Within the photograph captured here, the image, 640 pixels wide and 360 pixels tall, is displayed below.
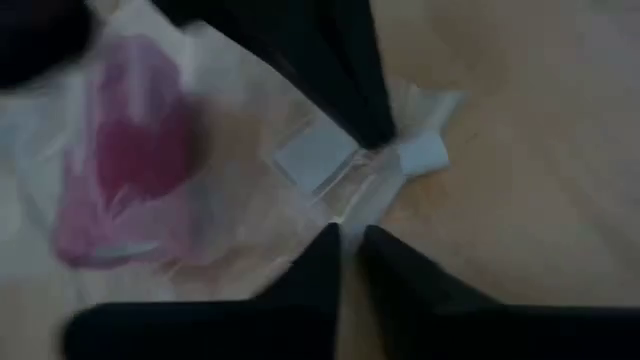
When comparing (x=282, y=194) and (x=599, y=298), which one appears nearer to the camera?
(x=599, y=298)

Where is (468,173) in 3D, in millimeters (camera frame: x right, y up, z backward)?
(46, 3, -103)

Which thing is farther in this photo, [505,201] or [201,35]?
[201,35]

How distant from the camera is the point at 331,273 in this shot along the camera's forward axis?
71 mm

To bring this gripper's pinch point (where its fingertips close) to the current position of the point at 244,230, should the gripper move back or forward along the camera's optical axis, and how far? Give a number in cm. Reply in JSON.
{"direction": "forward", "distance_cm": 2.3}

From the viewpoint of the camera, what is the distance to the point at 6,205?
206 millimetres

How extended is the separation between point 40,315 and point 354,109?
185mm

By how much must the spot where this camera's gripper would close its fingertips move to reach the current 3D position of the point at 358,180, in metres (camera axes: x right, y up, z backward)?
(0.002, 0.019, -0.009)

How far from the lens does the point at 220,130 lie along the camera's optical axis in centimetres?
15.5

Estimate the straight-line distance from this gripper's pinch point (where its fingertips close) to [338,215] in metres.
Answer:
0.011

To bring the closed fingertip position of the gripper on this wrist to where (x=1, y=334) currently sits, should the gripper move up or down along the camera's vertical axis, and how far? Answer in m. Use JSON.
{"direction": "down", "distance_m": 0.060}

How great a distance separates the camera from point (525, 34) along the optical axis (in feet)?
0.364

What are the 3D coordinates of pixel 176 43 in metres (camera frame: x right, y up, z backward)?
(-0.088, 0.083, -0.193)

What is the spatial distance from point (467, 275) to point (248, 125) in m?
0.108

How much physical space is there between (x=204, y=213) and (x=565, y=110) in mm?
139

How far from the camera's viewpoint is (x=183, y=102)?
17.1 cm

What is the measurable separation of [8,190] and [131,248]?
0.140 metres

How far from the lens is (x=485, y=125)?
0.106m

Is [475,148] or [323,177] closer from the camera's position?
[475,148]

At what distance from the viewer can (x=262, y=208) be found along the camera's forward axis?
5.20 inches

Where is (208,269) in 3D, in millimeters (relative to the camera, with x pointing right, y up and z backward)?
(-47, -36, -133)

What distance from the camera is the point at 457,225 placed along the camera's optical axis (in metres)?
0.099

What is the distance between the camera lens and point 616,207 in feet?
0.277

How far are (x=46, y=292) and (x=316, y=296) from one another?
6.98 inches

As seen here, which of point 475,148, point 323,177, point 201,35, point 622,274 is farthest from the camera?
point 201,35

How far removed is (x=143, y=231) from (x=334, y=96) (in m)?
0.110

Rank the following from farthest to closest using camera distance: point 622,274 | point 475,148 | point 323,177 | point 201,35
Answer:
point 201,35, point 323,177, point 475,148, point 622,274
